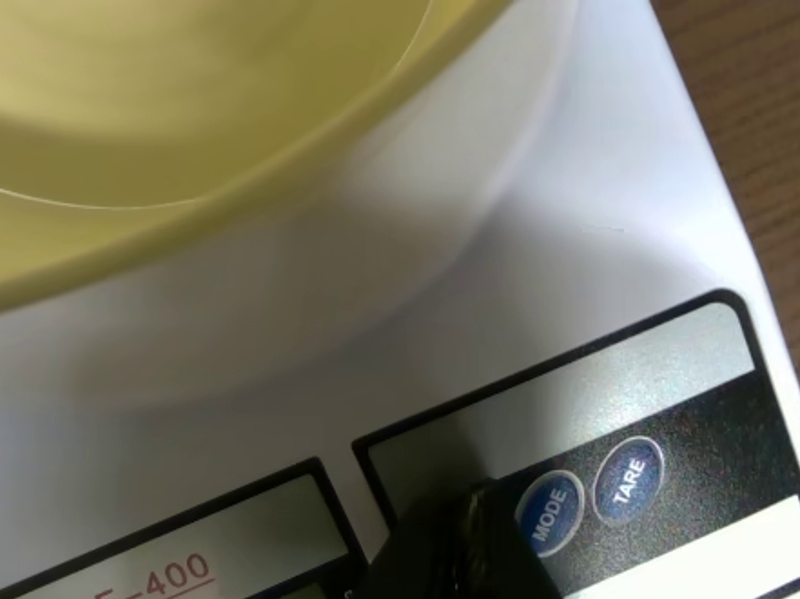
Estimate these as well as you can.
- the TARE button at (630, 474) distance to camera (inches): 4
- the scale at (574, 374) camera distance (inches): 4
